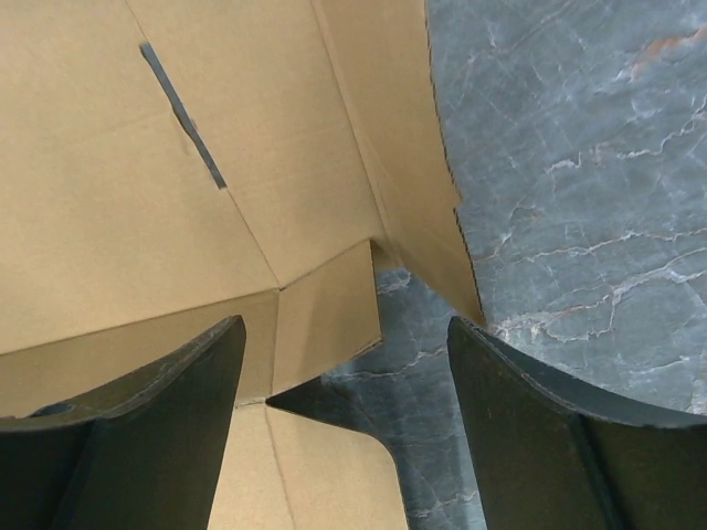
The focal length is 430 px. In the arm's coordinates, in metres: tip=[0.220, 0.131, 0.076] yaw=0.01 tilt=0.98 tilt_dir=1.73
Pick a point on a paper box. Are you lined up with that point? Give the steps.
Paper box: at (214, 159)
Spot straight below the gripper: (377, 320)
Error right in the image ≈ -0.062 m
Error up in the image ≈ 0.071 m
Image right, in the arm's axes = (cos(yaw), sin(yaw)) = (cos(0.01), sin(0.01)) = (1.000, 0.010)
Image up, in the arm's axes = (-sin(yaw), cos(yaw)) = (-0.010, 1.000)
Move = error right × image right + error up × image up = -0.062 × (1.000, 0.010) + 0.071 × (-0.010, 1.000) = (-0.063, 0.070) m
New position = tip + move = (0.220, 0.131) + (-0.063, 0.070) = (0.157, 0.201) m
Distance to move = √((-0.063)² + 0.070²) = 0.094 m
Lined up (within 0.02 m)? 0.094 ≥ 0.02, so no
